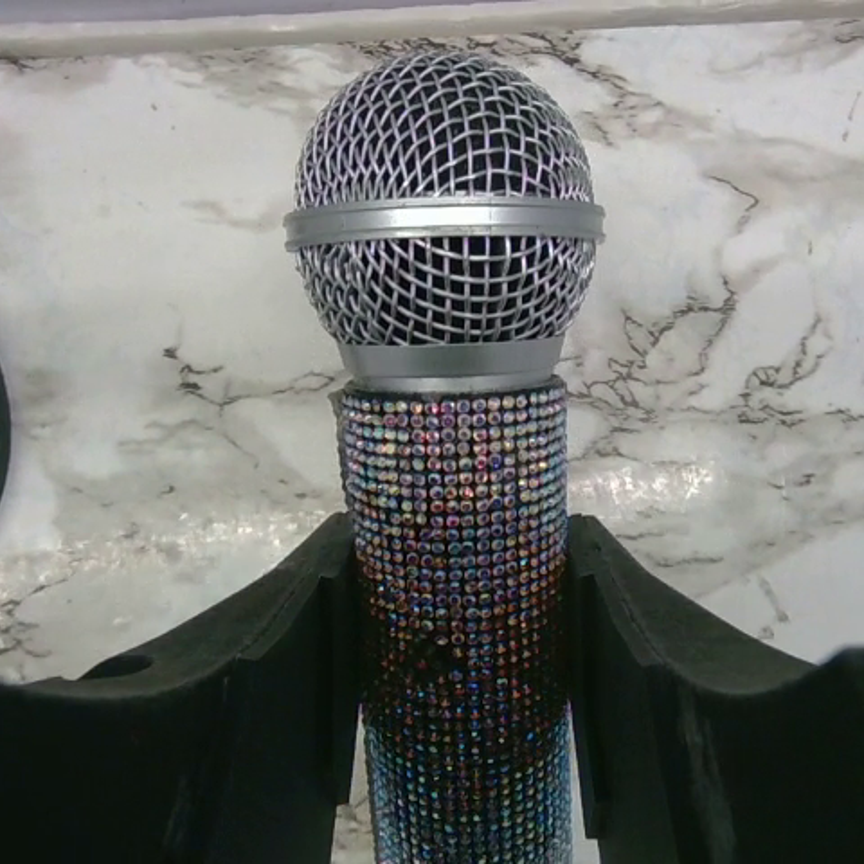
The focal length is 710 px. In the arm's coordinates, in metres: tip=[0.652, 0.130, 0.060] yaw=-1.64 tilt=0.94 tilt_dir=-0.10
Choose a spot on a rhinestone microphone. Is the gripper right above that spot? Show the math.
Rhinestone microphone: pixel (443, 229)
Where the gripper would land: (469, 521)
Gap right in the image: about -0.003 m
Gap up in the image: about 0.043 m
Image right, in the arm's axes = (cos(yaw), sin(yaw)) = (cos(-1.64), sin(-1.64)) = (-0.069, -0.998)
Image up, in the arm's axes = (-sin(yaw), cos(yaw)) = (0.998, -0.069)
Move = gap right * image right + gap up * image up = -0.003 * (-0.069, -0.998) + 0.043 * (0.998, -0.069) = (0.043, 0.000) m
Goal = tip + move = (0.652, 0.130) + (0.043, 0.000) = (0.695, 0.130) m
Length of the move = sqrt(0.043^2 + 0.000^2) = 0.043 m
Lined up (within 0.02 m)? 0.043 >= 0.02, so no
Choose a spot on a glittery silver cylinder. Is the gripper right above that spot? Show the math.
Glittery silver cylinder: pixel (454, 477)
Where the gripper would land: (469, 521)
Gap right in the image: about -0.003 m
Gap up in the image: about 0.010 m
Image right, in the arm's axes = (cos(yaw), sin(yaw)) = (cos(-1.64), sin(-1.64)) = (-0.069, -0.998)
Image up, in the arm's axes = (-sin(yaw), cos(yaw)) = (0.998, -0.069)
Move = gap right * image right + gap up * image up = -0.003 * (-0.069, -0.998) + 0.010 * (0.998, -0.069) = (0.010, 0.002) m
Goal = tip + move = (0.652, 0.130) + (0.010, 0.002) = (0.662, 0.132) m
Length of the move = sqrt(0.010^2 + 0.002^2) = 0.010 m
Lined up (within 0.02 m)? 0.010 < 0.02, so yes
